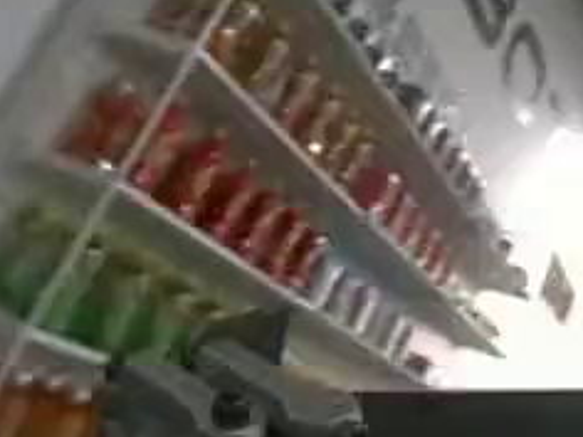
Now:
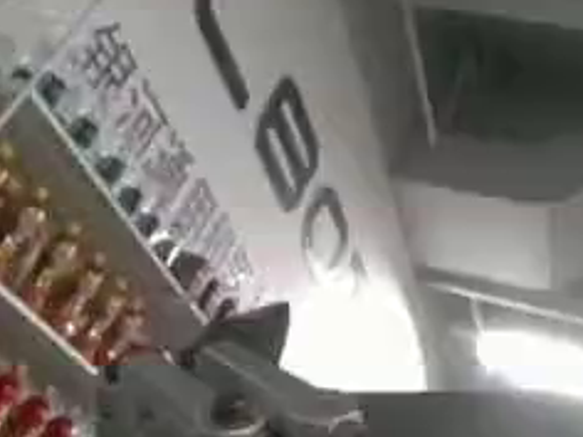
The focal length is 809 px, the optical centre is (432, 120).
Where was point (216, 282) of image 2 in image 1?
[433, 112]
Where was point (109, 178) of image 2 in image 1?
[342, 12]
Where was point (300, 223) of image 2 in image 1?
[500, 58]
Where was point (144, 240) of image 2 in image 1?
[372, 70]
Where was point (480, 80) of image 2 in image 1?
out of view
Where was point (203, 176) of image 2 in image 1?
[411, 13]
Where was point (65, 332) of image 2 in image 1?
[311, 152]
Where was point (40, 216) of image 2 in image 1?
[285, 47]
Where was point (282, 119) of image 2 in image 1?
out of view
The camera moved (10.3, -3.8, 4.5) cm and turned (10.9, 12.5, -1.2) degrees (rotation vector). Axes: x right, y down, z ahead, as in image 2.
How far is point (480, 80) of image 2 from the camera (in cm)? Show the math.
Same point in image 1: out of view, so can't triangulate
Depth ≈ 512.3 cm
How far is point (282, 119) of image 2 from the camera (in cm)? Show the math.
Same point in image 1: out of view, so can't triangulate
Depth ≈ 331.4 cm
